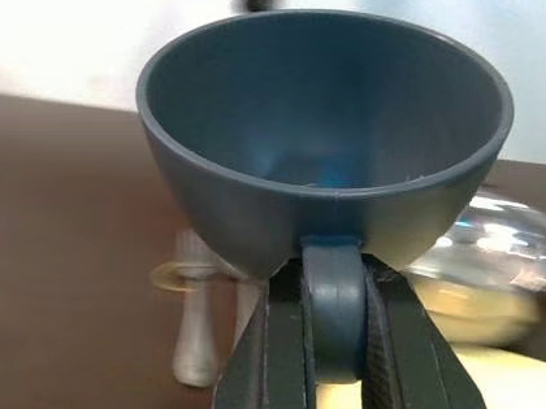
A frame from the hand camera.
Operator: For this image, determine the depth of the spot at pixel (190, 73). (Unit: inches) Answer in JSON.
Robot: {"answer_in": 5.9}
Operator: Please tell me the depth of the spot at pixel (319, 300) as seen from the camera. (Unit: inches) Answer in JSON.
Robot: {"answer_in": 3.6}
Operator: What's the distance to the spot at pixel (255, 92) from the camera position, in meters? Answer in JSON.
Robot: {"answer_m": 0.168}
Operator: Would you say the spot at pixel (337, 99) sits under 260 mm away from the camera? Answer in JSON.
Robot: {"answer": true}
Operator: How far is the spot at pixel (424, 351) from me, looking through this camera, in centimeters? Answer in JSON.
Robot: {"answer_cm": 7.6}
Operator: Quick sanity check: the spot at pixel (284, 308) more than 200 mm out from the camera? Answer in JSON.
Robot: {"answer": false}
